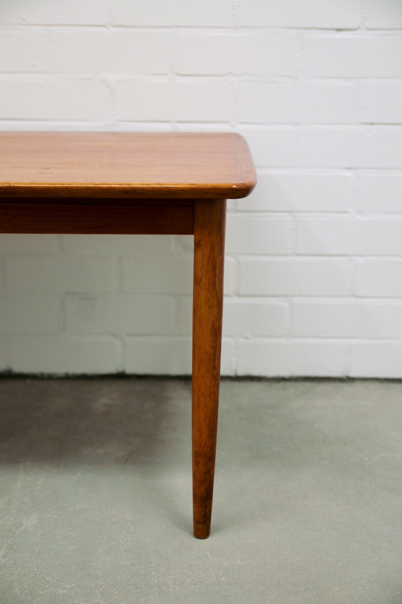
Of the tapered wooden leg @ [207, 354] and the painted brick @ [236, 54], the one nearer the lens is the tapered wooden leg.
Looking through the camera, the point at [200, 308] is about 5.3 feet away.
The Euclidean distance from the tapered wooden leg @ [207, 354] to the painted brick @ [236, 54] measures 2.3 feet.
The direct distance between the point at [200, 308] and the point at [385, 239] works out to 2.2 feet.
Along the camera's viewing axis, the point at [63, 407] is 6.9 feet out.
Measured in 3D, the distance from the point at [63, 407] to the point at [319, 403] is 1.7 feet.
